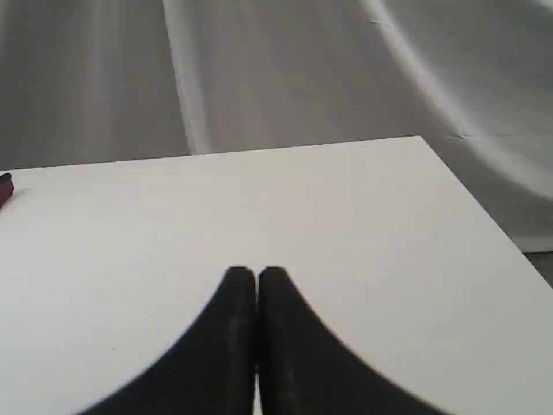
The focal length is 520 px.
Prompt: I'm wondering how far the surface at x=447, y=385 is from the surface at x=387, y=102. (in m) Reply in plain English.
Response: Roughly 1.11 meters in a straight line.

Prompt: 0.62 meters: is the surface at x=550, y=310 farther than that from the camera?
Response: no

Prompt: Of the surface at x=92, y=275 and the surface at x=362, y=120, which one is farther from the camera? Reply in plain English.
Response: Probably the surface at x=362, y=120.

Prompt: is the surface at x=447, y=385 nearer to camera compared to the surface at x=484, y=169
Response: yes

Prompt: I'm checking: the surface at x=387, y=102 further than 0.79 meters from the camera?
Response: yes

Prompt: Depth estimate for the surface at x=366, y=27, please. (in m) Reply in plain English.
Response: 1.29 meters.

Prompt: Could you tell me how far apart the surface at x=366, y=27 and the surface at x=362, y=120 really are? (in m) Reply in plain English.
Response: Looks like 0.24 meters.

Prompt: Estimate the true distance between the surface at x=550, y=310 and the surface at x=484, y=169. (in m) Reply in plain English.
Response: Roughly 1.14 meters in a straight line.

